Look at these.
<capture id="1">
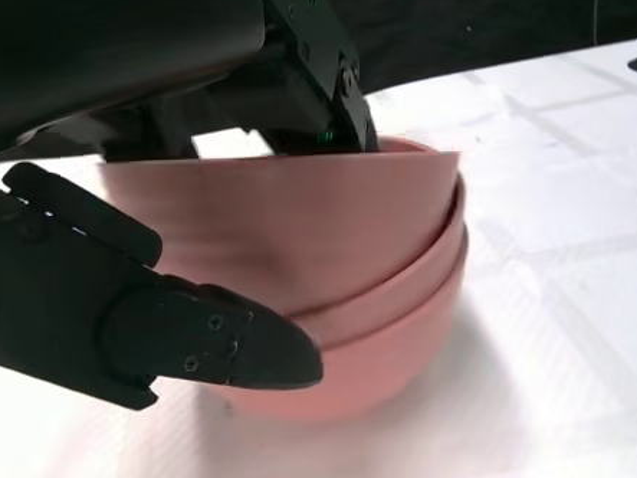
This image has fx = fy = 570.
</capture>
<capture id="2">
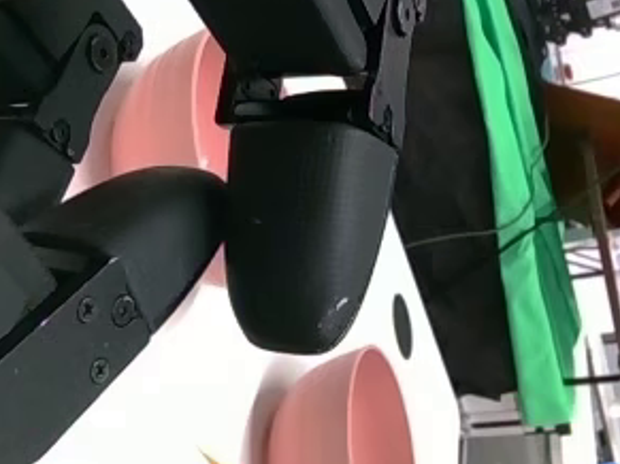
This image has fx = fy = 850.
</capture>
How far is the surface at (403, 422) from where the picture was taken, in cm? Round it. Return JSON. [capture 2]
{"value_cm": 49}
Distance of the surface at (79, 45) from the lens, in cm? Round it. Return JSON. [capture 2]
{"value_cm": 13}
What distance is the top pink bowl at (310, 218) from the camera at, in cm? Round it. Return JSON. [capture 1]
{"value_cm": 14}
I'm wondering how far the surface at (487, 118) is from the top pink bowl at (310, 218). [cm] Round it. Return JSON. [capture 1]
{"value_cm": 34}
